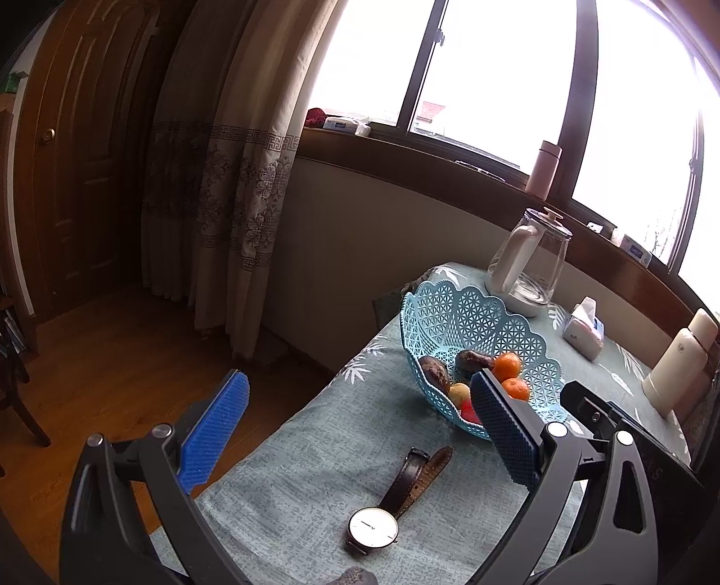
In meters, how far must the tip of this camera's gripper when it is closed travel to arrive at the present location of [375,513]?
0.11

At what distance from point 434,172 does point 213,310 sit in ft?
3.31

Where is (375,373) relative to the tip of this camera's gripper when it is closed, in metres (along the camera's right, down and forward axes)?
(0.017, 0.040, 0.129)

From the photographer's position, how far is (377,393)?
23.8cm

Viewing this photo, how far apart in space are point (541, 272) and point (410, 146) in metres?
0.58

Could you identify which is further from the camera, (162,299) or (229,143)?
(162,299)

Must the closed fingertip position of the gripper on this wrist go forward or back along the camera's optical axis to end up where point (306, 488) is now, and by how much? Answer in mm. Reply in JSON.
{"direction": "forward", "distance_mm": 21}

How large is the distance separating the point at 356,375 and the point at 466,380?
124 mm

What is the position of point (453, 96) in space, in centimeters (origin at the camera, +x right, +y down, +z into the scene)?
(31.7, -65.5, 70.0)

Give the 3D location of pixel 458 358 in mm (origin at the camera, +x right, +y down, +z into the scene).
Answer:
(107, 67, 274)

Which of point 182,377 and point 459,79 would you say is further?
point 182,377

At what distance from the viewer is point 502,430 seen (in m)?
0.08

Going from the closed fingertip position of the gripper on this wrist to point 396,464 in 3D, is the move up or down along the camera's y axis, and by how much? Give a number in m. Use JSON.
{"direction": "down", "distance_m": 0.091}

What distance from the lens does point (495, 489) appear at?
17.0 cm

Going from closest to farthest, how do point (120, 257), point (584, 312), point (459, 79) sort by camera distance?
point (584, 312)
point (459, 79)
point (120, 257)

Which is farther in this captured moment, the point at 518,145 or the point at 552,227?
the point at 518,145

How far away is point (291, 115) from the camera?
69.5 cm

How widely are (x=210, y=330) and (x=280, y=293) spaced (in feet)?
1.34

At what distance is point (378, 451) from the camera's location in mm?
186

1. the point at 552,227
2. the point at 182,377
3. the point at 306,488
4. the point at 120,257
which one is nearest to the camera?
the point at 306,488

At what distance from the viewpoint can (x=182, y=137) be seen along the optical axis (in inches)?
33.87

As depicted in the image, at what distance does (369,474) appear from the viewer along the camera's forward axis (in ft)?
0.55

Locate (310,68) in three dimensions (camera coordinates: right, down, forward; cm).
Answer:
(-14.4, -69.7, 63.2)

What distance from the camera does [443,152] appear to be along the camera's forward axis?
76.0 centimetres

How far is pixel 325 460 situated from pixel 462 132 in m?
0.93

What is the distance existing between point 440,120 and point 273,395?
1171 mm

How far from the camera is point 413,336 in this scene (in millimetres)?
287
